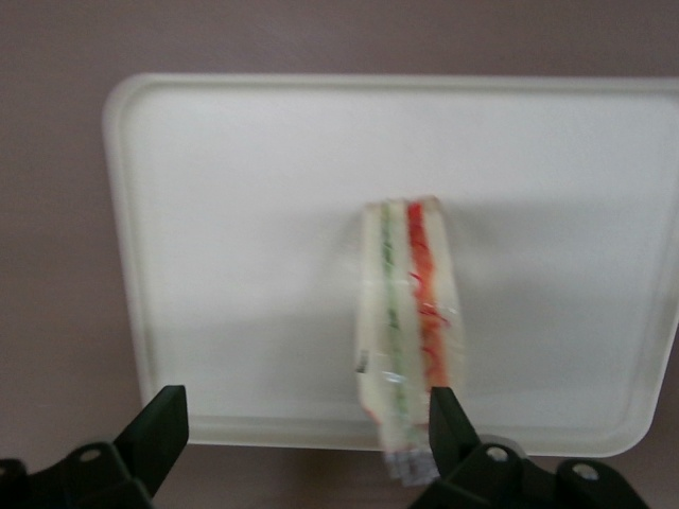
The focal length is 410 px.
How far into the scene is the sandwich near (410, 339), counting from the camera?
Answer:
The distance between the lens and the sandwich near (410, 339) is 21.0 centimeters.
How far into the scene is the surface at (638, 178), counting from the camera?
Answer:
The distance between the lens and the surface at (638, 178) is 26.1 centimeters.
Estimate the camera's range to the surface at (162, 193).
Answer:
The distance between the lens and the surface at (162, 193) is 27.5 centimeters.
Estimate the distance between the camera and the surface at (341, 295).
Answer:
Relative to the camera, the surface at (341, 295) sits at a depth of 29.1 centimeters.
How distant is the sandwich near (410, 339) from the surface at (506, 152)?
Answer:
The direct distance between the surface at (506, 152) and the sandwich near (410, 339) works out to 13.9 centimeters.
